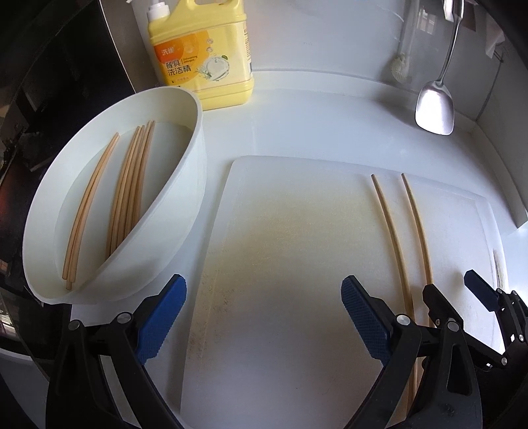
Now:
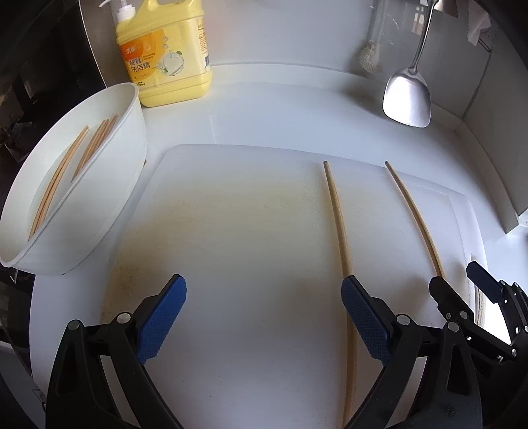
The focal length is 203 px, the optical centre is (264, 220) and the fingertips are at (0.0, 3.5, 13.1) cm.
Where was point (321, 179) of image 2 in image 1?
[371, 191]
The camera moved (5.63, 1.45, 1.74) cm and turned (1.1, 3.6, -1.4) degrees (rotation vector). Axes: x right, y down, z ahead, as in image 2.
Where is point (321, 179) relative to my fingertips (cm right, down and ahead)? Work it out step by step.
In image 1: (371, 191)
Lens distortion: too large to triangulate
Depth ≈ 17.2 cm
Right of the camera ≈ 5.1 cm
Down from the camera ≈ -3.7 cm
Offset = (right, down, depth) - fingertips = (5.1, -3.7, 17.2) - (0.0, 3.5, 13.1) = (5.1, -7.2, 4.1) cm
Between the fingers? no
